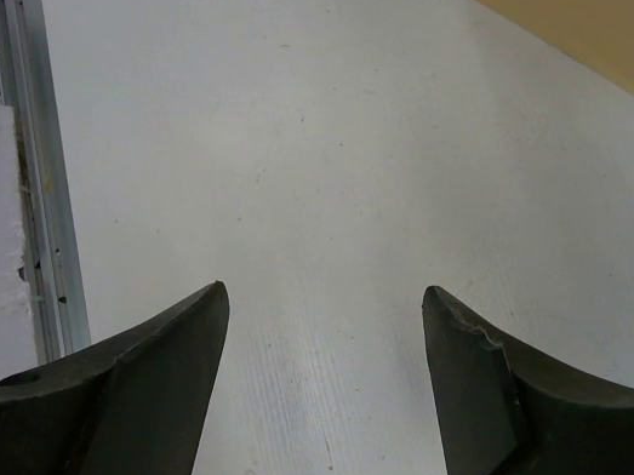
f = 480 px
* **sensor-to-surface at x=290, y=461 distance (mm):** 313
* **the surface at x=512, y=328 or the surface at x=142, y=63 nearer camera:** surface at x=512, y=328
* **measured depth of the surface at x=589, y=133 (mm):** 317
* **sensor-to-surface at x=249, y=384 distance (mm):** 330
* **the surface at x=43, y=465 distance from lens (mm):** 62
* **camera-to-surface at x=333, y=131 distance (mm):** 358
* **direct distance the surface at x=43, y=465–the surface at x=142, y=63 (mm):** 404
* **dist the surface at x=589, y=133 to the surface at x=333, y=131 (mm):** 181
